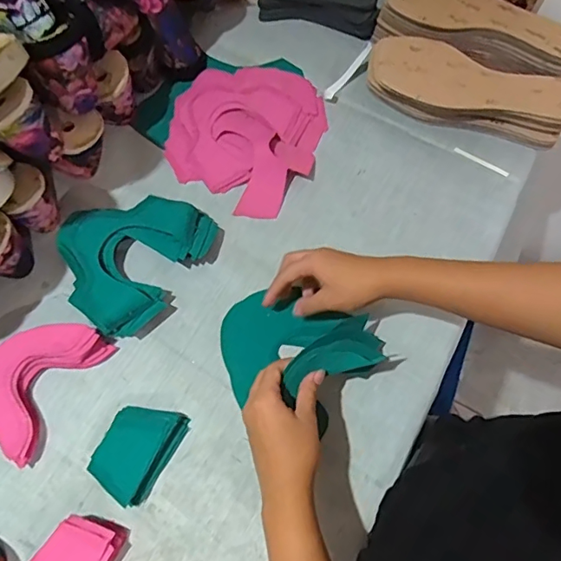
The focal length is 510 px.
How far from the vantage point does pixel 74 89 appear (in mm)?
520

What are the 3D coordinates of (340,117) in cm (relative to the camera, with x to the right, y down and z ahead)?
(7.6, -20.6, 64.9)

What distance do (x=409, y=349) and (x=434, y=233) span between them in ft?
0.477

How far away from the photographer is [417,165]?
62.4 centimetres

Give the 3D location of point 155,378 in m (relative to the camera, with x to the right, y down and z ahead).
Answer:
(-0.131, 0.104, 0.547)

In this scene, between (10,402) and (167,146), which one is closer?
(10,402)

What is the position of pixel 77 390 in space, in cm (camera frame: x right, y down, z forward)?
(-21.0, 11.5, 54.0)

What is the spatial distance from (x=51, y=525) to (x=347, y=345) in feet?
1.088

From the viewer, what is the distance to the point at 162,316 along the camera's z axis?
56.7 centimetres

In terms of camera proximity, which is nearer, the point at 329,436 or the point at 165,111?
the point at 329,436

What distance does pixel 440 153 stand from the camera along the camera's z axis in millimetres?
627

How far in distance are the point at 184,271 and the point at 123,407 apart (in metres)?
0.159

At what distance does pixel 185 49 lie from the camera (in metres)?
0.647

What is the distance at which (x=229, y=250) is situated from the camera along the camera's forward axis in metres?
0.595

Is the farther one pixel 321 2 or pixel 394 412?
pixel 321 2

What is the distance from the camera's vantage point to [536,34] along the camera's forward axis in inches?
24.38

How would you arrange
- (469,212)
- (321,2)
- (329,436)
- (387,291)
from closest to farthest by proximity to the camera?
1. (387,291)
2. (329,436)
3. (469,212)
4. (321,2)

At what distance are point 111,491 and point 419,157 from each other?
1.643 ft

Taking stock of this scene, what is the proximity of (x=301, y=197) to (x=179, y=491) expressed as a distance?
1.140 ft

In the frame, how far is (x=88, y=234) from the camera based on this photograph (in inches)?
22.10

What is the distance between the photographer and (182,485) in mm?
507

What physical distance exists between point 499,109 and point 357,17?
0.729 ft

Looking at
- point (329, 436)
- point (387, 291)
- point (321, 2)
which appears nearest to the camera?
point (387, 291)
